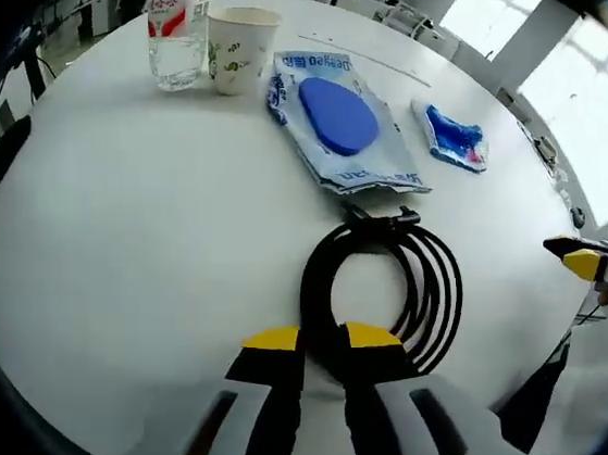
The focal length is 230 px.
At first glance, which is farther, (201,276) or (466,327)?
(466,327)

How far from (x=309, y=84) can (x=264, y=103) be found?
0.054 meters

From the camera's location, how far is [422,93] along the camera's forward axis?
32.5cm

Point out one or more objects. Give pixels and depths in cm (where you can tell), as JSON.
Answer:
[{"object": "black cable coil", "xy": [387, 280]}, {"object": "thin white power strip", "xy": [372, 59], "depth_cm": 33.5}, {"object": "printed bag", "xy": [377, 169]}, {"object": "blue tissue pack", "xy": [455, 139], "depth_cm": 25.6}, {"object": "white round table", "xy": [132, 204], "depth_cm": 12.5}, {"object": "water bottle", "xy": [175, 24]}]

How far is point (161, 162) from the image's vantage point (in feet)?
0.471

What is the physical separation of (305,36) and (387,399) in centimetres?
47.1

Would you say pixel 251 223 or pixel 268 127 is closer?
pixel 251 223

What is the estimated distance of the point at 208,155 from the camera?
156mm

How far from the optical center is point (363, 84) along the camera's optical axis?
0.235 metres

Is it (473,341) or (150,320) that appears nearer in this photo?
(150,320)

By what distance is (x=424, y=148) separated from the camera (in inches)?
9.36

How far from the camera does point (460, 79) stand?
1.851 ft

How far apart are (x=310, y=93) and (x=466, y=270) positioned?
9.08 inches

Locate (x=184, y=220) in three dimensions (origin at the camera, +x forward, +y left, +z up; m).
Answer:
(0.132, 0.076, 0.004)

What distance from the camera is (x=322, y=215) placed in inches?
6.29

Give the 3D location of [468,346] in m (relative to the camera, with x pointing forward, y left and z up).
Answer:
(0.143, -0.141, -0.107)

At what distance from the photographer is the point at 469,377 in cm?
13.0

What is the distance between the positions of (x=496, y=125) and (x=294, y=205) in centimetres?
72.3
